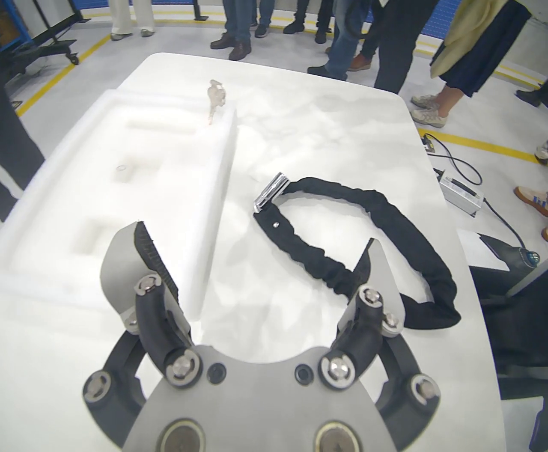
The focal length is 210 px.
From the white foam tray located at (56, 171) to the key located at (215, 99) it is 21.5 cm.
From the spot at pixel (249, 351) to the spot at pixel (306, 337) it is 5.8 cm.
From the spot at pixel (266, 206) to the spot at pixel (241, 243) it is 5.4 cm.
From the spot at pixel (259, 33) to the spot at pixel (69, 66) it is 176.1 cm.
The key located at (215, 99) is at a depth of 27.9 cm.
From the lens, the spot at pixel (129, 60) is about 163.5 cm away.
